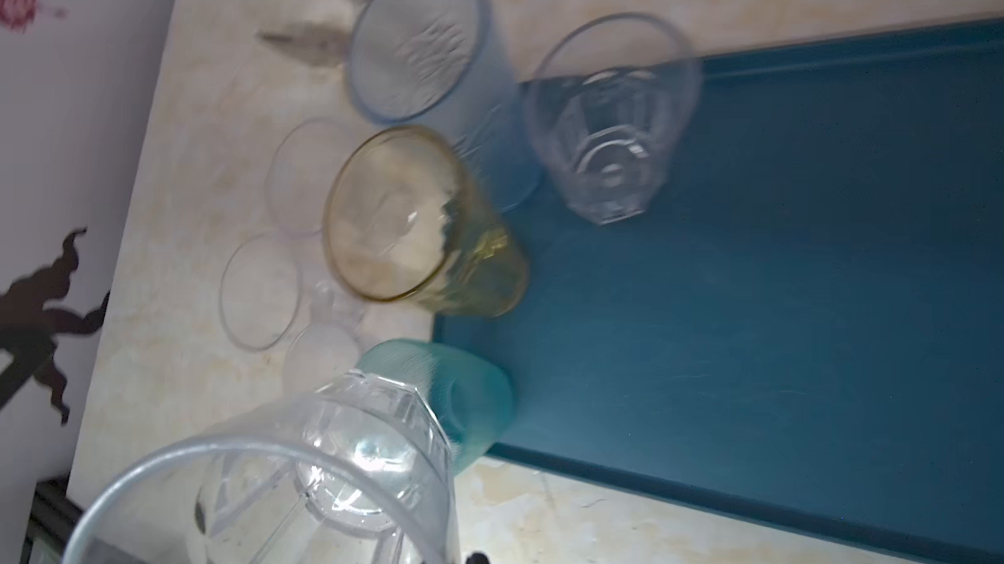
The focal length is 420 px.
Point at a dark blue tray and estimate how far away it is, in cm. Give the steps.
Position in the image: (789, 353)
Edge pixels: (752, 52), (752, 519)
Span in pixels = 519 - 52 = 467 px
Actual span ≈ 28.0 cm
Depth = focal length × actual span / span in pixels = 420 × 28.0 / 467 = 25.2 cm
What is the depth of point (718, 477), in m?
0.262
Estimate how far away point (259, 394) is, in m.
0.419
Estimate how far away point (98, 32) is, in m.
0.515
